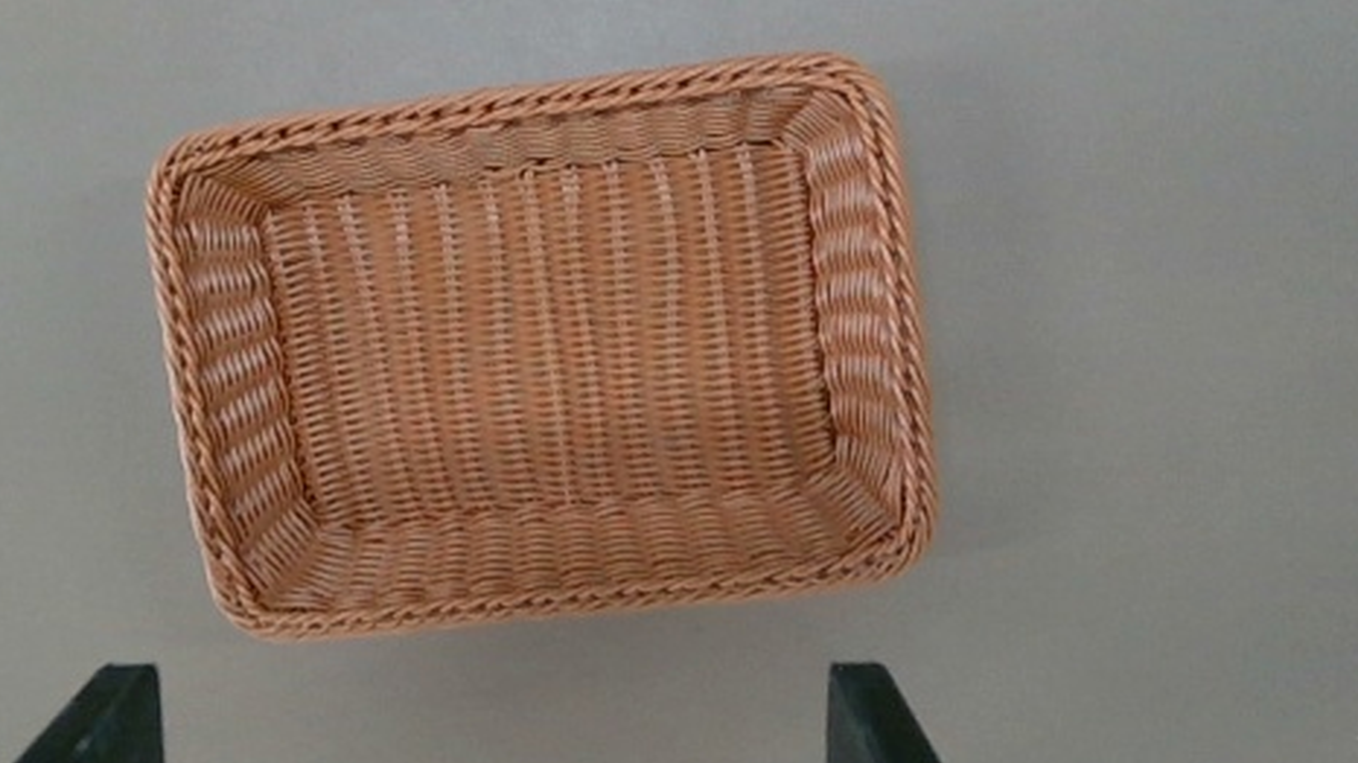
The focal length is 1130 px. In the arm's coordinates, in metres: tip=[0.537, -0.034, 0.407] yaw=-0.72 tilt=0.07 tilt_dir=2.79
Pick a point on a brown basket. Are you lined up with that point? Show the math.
Brown basket: at (537, 350)
Where the gripper would land: (601, 294)
Offset right in the picture ≈ -0.032 m
Offset up in the picture ≈ -0.028 m
Picture right, in the arm's axes = (cos(yaw), sin(yaw)) = (cos(-0.72), sin(-0.72)) = (0.752, -0.659)
Picture up, in the arm's axes = (-sin(yaw), cos(yaw)) = (0.659, 0.752)
Move = offset right × picture right + offset up × picture up = -0.032 × (0.752, -0.659) + (-0.028) × (0.659, 0.752) = (-0.043, 0.000) m
New position = tip + move = (0.537, -0.034) + (-0.043, 0.000) = (0.494, -0.034) m
Distance to move = √((-0.043)² + 0.000²) = 0.043 m
Lined up (within 0.02 m)? 0.043 ≥ 0.02, so no
